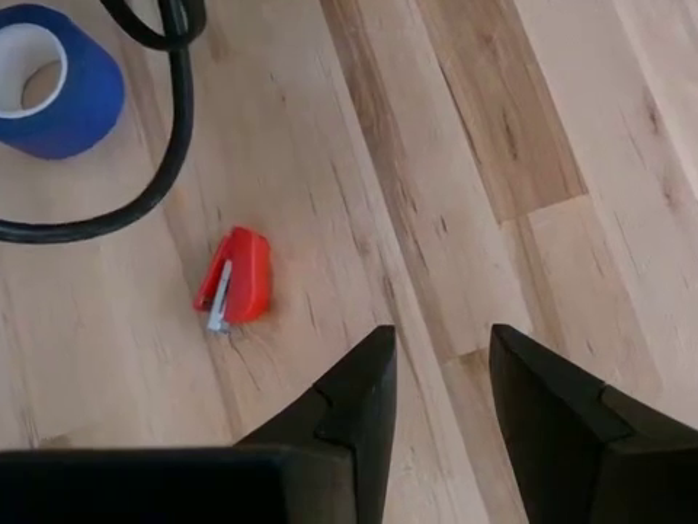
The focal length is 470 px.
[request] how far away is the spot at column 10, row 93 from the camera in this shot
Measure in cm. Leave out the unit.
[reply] 23.8
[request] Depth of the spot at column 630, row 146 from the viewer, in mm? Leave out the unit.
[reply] 199
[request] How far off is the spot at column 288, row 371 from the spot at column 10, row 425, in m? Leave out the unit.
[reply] 0.126
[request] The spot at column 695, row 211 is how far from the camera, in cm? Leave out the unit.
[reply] 19.1
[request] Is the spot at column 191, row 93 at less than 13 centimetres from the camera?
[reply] no
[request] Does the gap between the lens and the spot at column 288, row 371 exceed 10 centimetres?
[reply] yes
